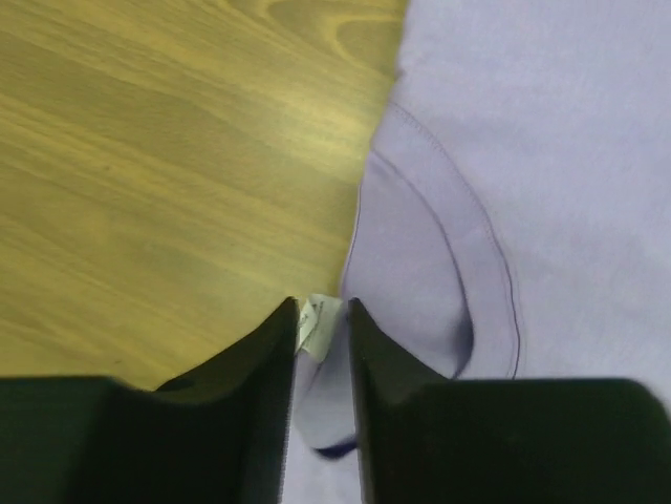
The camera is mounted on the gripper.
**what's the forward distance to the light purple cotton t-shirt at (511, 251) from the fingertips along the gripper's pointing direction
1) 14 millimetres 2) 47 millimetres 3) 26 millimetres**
2

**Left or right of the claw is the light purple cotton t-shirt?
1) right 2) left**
1

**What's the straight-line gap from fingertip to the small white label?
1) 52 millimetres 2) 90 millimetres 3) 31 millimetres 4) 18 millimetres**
1

